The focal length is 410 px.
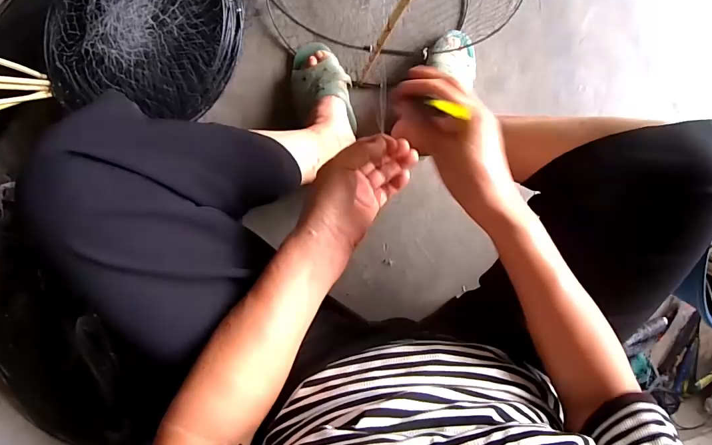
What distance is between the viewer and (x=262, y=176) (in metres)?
0.458

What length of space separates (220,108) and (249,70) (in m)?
0.077

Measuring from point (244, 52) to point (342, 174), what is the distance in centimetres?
37.8

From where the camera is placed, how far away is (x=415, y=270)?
0.693 m

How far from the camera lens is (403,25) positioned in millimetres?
607

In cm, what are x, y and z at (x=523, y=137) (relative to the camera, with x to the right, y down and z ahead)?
(19.1, -10.0, 43.9)

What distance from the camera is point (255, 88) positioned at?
615 millimetres

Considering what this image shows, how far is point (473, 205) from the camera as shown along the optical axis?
32.1 cm

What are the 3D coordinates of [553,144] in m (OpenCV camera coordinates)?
(0.222, -0.091, 0.421)

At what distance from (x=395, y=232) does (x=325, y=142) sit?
0.702 feet

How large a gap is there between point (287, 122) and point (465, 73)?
0.288 metres

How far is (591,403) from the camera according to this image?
28.1 cm

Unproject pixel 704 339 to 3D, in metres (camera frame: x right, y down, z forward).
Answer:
(0.911, 0.298, 0.755)

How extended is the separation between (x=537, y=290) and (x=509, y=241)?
1.85 inches

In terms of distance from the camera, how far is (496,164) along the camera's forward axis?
0.311m

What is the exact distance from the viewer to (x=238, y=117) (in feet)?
2.081

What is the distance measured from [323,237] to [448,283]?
40.4 centimetres

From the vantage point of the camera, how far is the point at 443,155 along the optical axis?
1.060 feet

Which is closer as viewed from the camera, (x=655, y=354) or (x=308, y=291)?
(x=308, y=291)
